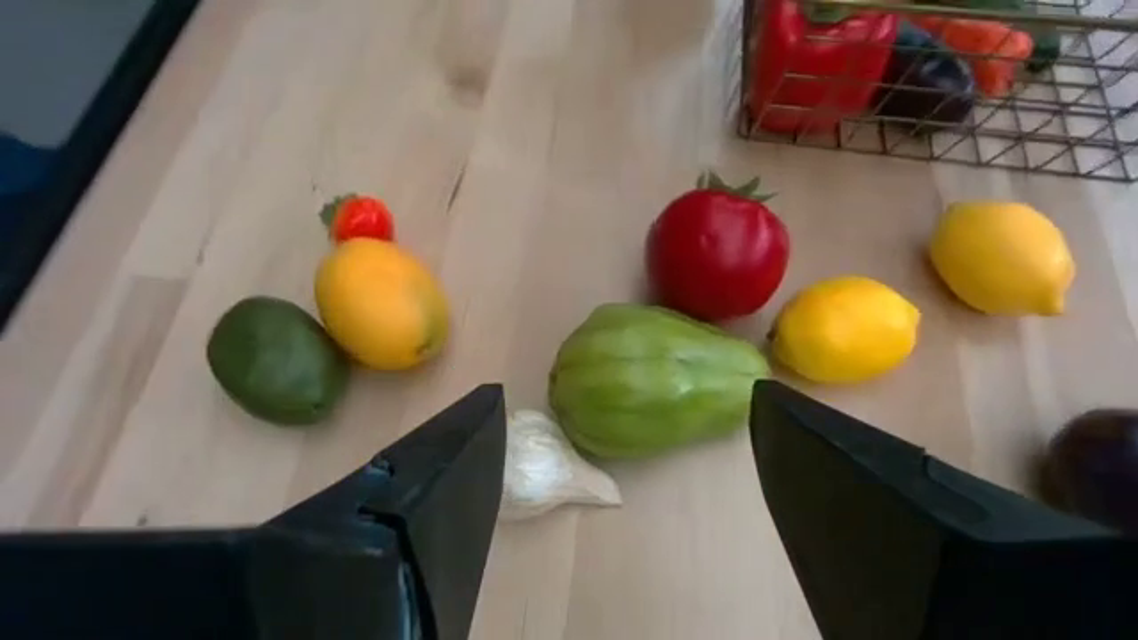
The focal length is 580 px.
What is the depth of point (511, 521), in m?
0.273
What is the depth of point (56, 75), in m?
0.390
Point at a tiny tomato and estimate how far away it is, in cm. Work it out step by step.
Location: (361, 217)
Edge pixels: (322, 219), (392, 216)
Span in the image = √((392 - 322)² + (219 - 216)²) = 70 px
Physical span ≈ 3.9 cm
Depth = focal length × physical span / span in the image = 580 × 3.9 / 70 = 32.3 cm
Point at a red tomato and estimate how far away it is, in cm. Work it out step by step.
Location: (715, 249)
Edge pixels: (648, 240), (788, 257)
Span in the image = √((788 - 648)² + (257 - 240)²) = 141 px
Physical span ≈ 6.6 cm
Depth = focal length × physical span / span in the image = 580 × 6.6 / 141 = 27.1 cm
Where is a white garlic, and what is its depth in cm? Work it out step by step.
Location: (541, 466)
Edge pixels: (545, 415), (559, 506)
Span in the image = √((559 - 545)² + (506 - 415)²) = 92 px
Physical span ≈ 4.0 cm
Depth = focal length × physical span / span in the image = 580 × 4.0 / 92 = 25.2 cm
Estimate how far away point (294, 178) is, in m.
0.359
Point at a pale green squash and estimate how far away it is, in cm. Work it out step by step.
Location: (649, 377)
Edge pixels: (625, 459), (683, 315)
Span in the image = √((683 - 625)² + (459 - 315)²) = 155 px
Physical span ≈ 6.9 cm
Depth = focal length × physical span / span in the image = 580 × 6.9 / 155 = 25.8 cm
